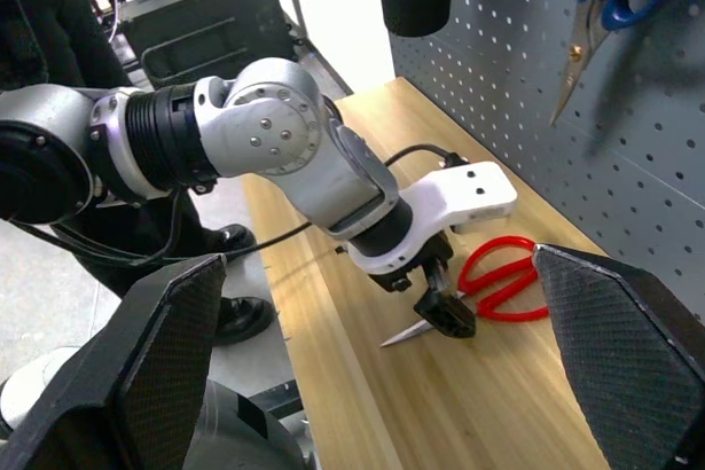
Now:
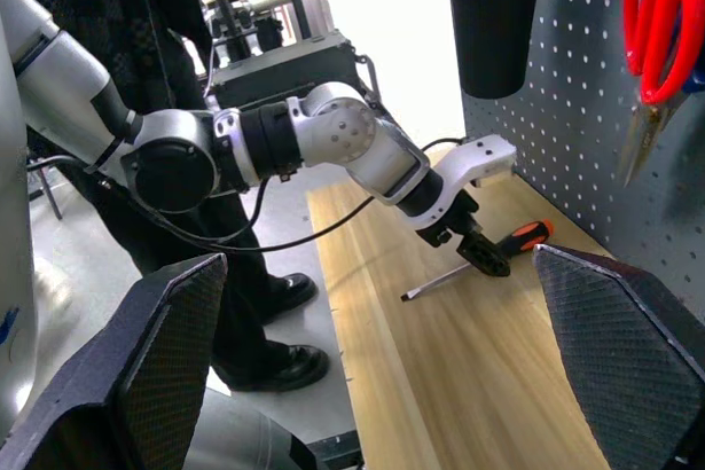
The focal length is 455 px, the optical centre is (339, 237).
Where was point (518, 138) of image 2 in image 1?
[446, 76]
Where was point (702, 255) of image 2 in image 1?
[619, 191]
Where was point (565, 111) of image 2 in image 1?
[492, 48]
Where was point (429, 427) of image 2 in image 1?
[370, 378]
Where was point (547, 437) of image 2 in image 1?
[481, 377]
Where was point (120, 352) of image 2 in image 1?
on the gripper
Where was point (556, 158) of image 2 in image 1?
[484, 97]
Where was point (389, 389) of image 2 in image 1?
[329, 344]
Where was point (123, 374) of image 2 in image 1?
on the gripper
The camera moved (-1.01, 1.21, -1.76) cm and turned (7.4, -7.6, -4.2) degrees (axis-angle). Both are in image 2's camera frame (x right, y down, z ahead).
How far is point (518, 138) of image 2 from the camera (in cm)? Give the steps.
Same point in image 1: (446, 76)
Lens distortion: small
Without the rotation = (446, 76) rotated by (-7.4, 7.6, 4.2) degrees = (517, 145)
Disparity in y = 145 - 138 = 7 px, too small to triangulate
Depth ≈ 57.4 cm
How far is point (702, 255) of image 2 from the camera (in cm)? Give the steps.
Same point in image 1: (619, 191)
Lens distortion: small
Without the rotation = (619, 191) rotated by (-7.4, 7.6, 4.2) degrees = (710, 273)
Disparity in y = 273 - 255 = 18 px
Pixels from centre = 273 - 237 = 36 px
Depth = (focal length · move down - pixels from centre · move ahead) / disparity = (455 · 1.21 - 36 · (-1.76)) / 18 = (550.55 - (-63.36)) / 18 = 613.91 / 18 = 34.1 cm
